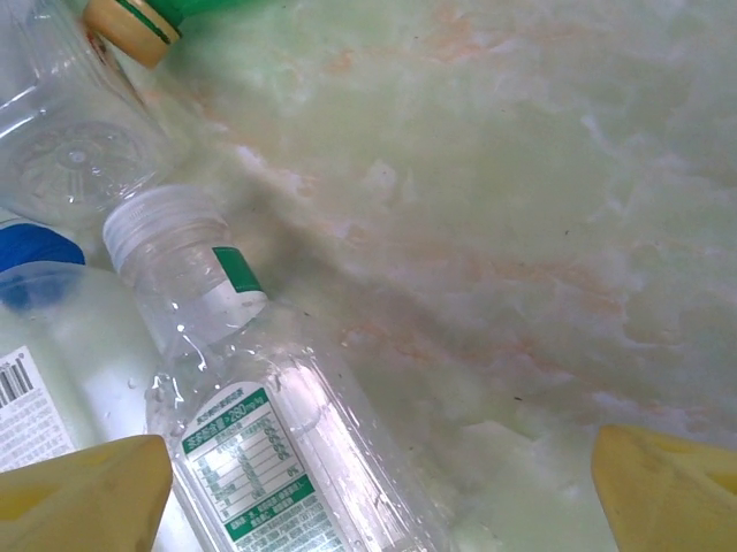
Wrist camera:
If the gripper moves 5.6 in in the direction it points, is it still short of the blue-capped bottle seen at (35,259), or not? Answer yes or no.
No
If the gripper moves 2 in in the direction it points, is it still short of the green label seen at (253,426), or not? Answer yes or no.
No
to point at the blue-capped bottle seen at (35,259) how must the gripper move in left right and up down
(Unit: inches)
Aiming the tool tip at the blue-capped bottle seen at (35,259) without moving forward requires 4.8 in to the left and 0.4 in up.
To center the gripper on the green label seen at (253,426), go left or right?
Aligning the TCP with the green label seen at (253,426) requires a shift to the left.
